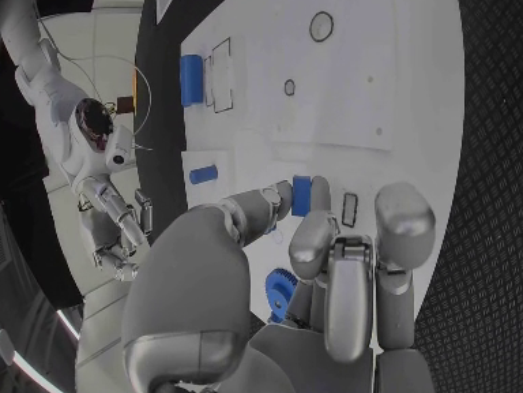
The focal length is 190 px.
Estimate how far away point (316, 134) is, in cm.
16.2
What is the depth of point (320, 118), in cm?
15.5
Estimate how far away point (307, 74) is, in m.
0.15
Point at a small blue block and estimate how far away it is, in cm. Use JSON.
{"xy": [191, 66], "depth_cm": 23.4}
